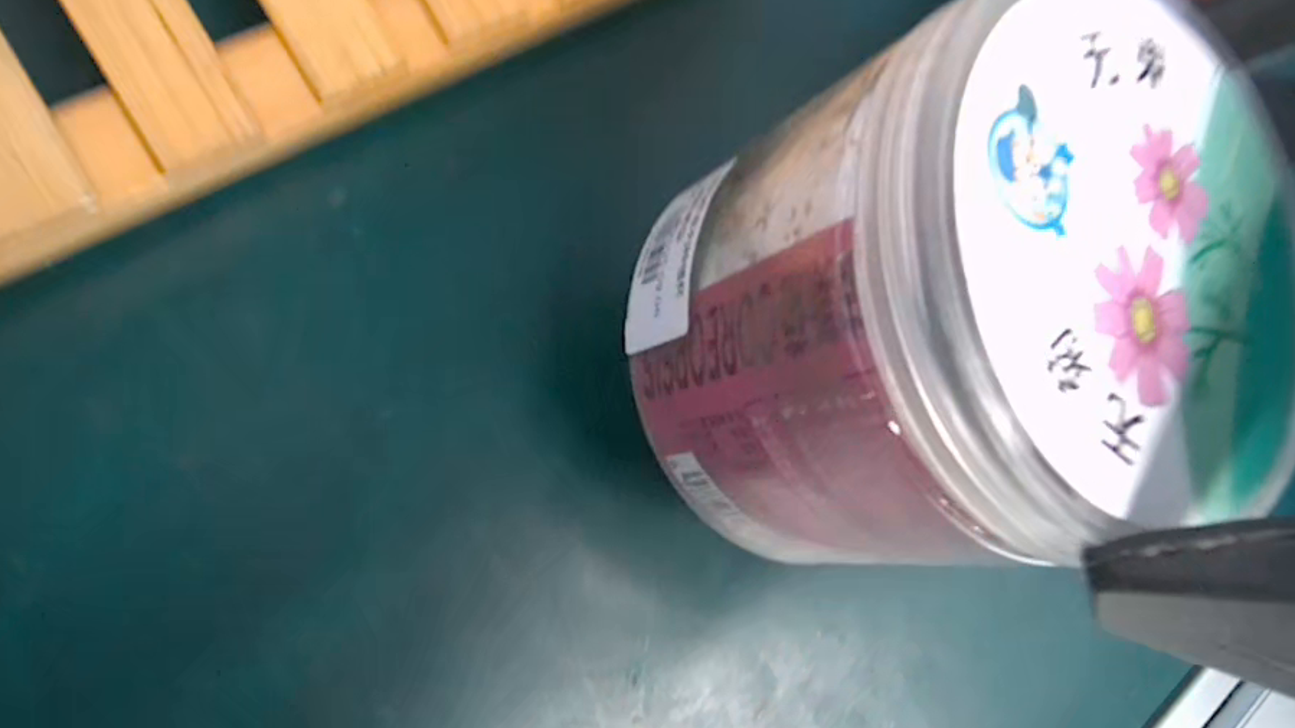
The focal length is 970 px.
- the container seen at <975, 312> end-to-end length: 11.3cm
